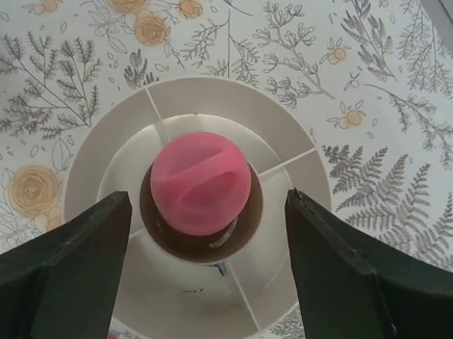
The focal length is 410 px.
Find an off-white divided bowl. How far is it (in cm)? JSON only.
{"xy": [174, 302], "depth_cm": 26.6}
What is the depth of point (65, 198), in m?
0.227
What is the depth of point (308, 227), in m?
0.114
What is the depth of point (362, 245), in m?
0.092
